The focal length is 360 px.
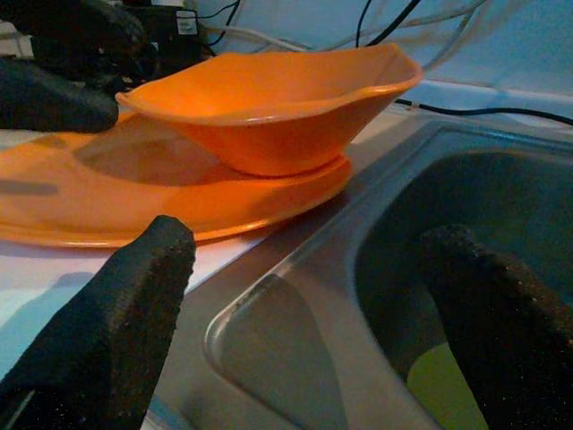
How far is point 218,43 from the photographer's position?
0.64 meters

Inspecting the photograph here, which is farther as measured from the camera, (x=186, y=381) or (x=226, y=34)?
(x=226, y=34)

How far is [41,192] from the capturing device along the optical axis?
0.747 ft

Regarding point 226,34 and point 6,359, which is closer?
point 6,359

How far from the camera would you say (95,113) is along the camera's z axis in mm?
160

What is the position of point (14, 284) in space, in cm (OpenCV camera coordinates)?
(-12.8, 3.4, 16.8)

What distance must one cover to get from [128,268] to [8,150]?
268 millimetres

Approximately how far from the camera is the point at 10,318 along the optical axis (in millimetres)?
151

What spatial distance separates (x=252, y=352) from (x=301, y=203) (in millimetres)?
103

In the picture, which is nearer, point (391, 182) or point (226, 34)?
point (391, 182)

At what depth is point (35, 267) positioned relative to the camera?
177 mm

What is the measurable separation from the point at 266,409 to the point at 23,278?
13.9 centimetres

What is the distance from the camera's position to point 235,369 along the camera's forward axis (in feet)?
0.40

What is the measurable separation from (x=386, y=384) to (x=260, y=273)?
0.249 feet

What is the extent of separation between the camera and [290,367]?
0.12 m

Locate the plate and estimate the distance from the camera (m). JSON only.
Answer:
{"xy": [107, 193], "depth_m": 0.237}

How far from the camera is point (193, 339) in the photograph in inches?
5.22

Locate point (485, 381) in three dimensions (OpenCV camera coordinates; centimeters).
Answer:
(4.1, 3.5, 7.4)
